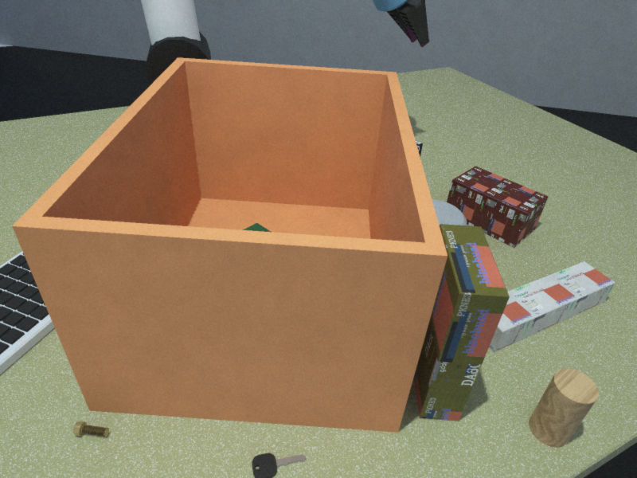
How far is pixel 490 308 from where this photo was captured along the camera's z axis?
372 millimetres

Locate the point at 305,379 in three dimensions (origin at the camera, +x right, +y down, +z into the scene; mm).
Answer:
(-12, 123, 410)

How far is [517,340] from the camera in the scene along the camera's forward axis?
1.810 feet

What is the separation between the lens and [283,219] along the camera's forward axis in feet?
2.38

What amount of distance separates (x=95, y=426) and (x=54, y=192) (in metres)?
0.22

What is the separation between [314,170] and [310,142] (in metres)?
0.05

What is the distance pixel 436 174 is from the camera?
0.87 metres

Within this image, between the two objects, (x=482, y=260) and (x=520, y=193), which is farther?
(x=520, y=193)

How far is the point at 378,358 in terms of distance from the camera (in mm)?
389

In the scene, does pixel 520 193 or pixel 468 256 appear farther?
pixel 520 193

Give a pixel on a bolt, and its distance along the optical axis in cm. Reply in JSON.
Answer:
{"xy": [89, 429], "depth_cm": 42.9}

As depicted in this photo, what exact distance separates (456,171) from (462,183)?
0.17 metres

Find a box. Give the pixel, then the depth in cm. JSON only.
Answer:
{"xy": [550, 302], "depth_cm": 56.0}

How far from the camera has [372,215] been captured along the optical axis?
2.282ft

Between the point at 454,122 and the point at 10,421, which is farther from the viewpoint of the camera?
the point at 454,122

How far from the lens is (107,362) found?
0.41m

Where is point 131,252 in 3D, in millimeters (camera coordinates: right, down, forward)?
(-132, 9, 331)

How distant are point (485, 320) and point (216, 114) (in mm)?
476

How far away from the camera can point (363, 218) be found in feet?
2.42

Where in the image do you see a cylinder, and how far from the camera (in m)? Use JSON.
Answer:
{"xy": [563, 407], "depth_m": 0.417}
